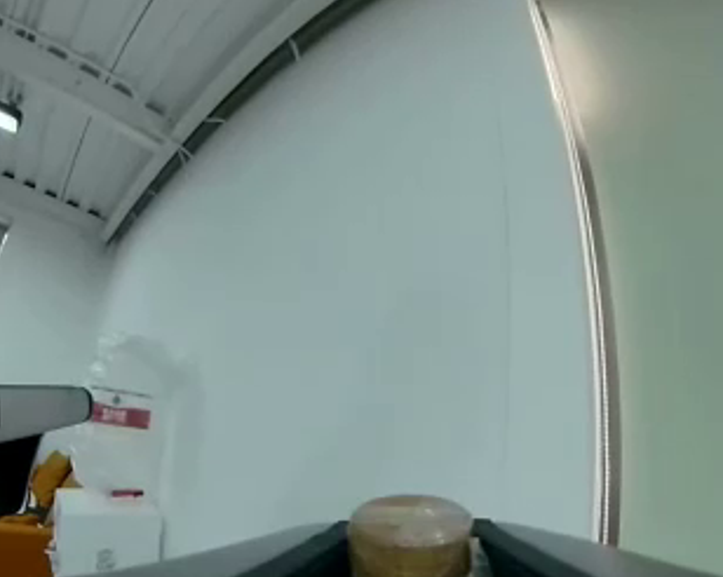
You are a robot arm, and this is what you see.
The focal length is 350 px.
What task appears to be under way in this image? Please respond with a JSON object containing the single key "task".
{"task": "holding or moving a small object with the gripper"}
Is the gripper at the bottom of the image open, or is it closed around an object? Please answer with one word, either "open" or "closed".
Closed
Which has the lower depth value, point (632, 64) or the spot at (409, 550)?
the spot at (409, 550)
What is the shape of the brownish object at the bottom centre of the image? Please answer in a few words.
Cylindrical, with a rounded top
